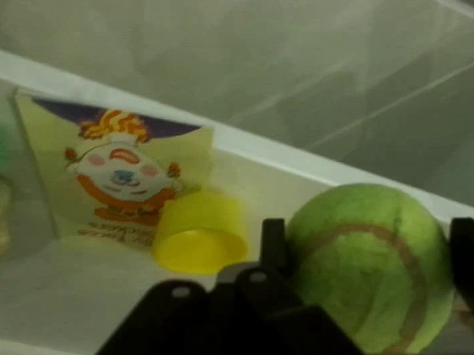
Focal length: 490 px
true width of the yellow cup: 5 cm
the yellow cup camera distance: 29 cm
